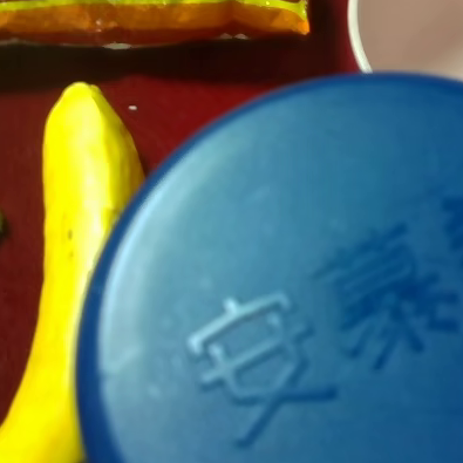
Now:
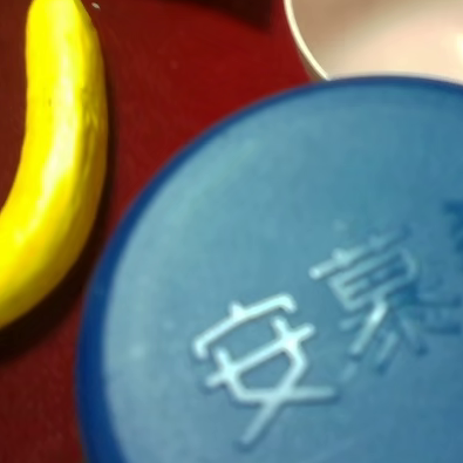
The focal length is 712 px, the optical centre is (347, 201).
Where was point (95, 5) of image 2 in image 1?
[132, 107]
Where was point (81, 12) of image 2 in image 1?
[107, 115]
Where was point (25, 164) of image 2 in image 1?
[42, 323]
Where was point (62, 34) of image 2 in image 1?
[84, 146]
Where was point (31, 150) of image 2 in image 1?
[49, 303]
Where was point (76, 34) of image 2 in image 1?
[101, 143]
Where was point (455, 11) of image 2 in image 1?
out of view
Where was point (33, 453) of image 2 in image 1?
out of view
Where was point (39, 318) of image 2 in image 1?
out of view
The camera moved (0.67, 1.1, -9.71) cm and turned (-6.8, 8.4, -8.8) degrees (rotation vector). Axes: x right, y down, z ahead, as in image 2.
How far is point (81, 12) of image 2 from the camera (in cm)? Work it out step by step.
In image 1: (107, 115)
Lens distortion: small
Without the rotation = (107, 115) rotated by (6.8, -8.4, 8.8) degrees = (1, -28)
Parallax in x = 1 - 81 = -80 px
Pixels from centre = 1 - 347 = -346 px
Depth = (focal length * move right - pixels from centre * move ahead) / parallax = (712 * 0.67 - (-346) * (-9.71)) / (-80) = (477.04 - 3359.66) / (-80) = -2882.62 / (-80) = 36.0 cm
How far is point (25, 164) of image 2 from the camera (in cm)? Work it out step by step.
In image 1: (42, 323)
Lens distortion: small
Without the rotation = (42, 323) rotated by (6.8, -8.4, 8.8) degrees = (-97, 184)
Parallax in x = -97 - 25 = -122 px
Pixels from centre = -97 - 347 = -444 px
Depth = (focal length * move right - pixels from centre * move ahead) / parallax = (712 * 0.67 - (-444) * (-9.71)) / (-122) = (477.04 - 4311.24) / (-122) = -3834.2 / (-122) = 31.4 cm
